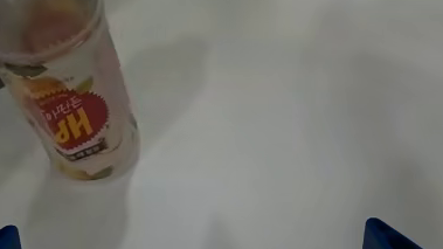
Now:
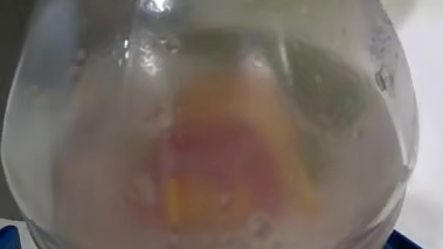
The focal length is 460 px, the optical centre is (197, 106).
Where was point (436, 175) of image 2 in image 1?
[205, 22]
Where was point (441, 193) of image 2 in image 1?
[206, 31]
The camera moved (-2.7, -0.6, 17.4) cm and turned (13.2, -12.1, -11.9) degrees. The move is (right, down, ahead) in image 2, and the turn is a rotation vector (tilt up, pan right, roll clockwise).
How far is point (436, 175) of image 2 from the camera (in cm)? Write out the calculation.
In image 1: (205, 22)
Lens distortion: small
With the camera's turn undone = (205, 22) rotated by (-13.2, 12.1, 11.9) degrees = (309, 141)
Shift in x = 309 − 436 = -127 px
Pixels from centre = 309 − 197 = 112 px
Depth = (focal length × move right − pixels from centre × move ahead) ÷ shift = (460 × (-2.7) − 112 × 17.4) ÷ (-127) = (-1242 − 1948.8) ÷ (-127) = -3190.8 ÷ (-127) = 25.1 cm
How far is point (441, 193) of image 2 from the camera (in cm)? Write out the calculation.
In image 1: (206, 31)
Lens distortion: small
With the camera's turn undone = (206, 31) rotated by (-13.2, 12.1, 11.9) degrees = (309, 151)
Shift in x = 309 − 441 = -132 px
Pixels from centre = 309 − 197 = 112 px
Depth = (focal length × move right − pixels from centre × move ahead) ÷ shift = (460 × (-2.7) − 112 × 17.4) ÷ (-132) = (-1242 − 1948.8) ÷ (-132) = -3190.8 ÷ (-132) = 24.2 cm
